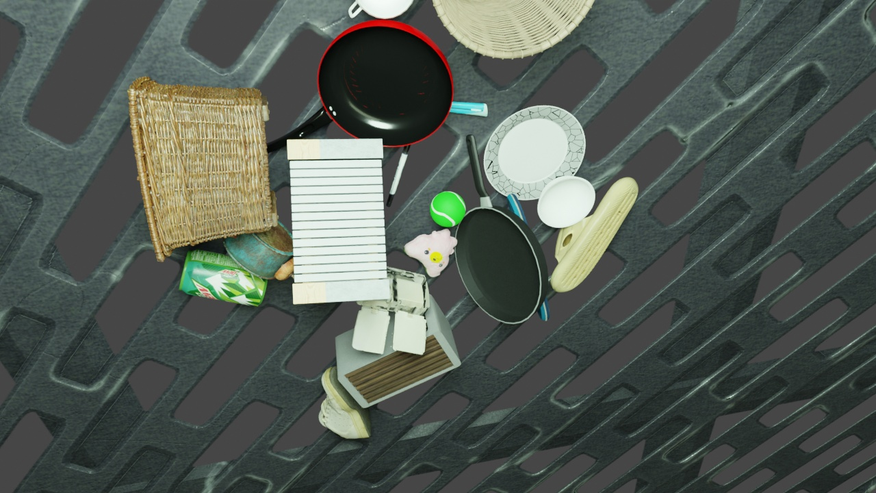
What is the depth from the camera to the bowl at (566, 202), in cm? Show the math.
Opposite edges: (537, 201), (594, 201)
Physical size parallel to the image plane ≈ 10.7 cm
Size in pixels = 594 − 537 = 57 px
Focal length ≈ 630 px
Distance = focal length × physical size ÷ size in pixels = 630 × 10.7 ÷ 57 = 118.3 cm
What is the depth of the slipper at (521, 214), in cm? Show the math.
Opposite edges: (512, 193), (547, 321)
Physical size parallel to the image plane ≈ 25.7 cm
Size in pixels = √((547 − 512)² + (321 − 193)²) = 133 px
Distance = focal length × physical size ÷ size in pixels = 630 × 25.7 ÷ 133 = 121.7 cm
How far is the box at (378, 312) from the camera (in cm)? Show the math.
Opposite edges: (395, 268), (395, 351)
Physical size parallel to the image plane ≈ 15.8 cm
Size in pixels = 351 − 268 = 83 px
Distance = focal length × physical size ÷ size in pixels = 630 × 15.8 ÷ 83 = 119.9 cm
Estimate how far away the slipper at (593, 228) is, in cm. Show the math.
Opposite edges: (629, 177), (553, 291)
Physical size parallel to the image plane ≈ 26.9 cm
Size in pixels = √((629 − 553)² + (291 − 177)²) = 137 px
Distance = focal length × physical size ÷ size in pixels = 630 × 26.9 ÷ 137 = 123.7 cm
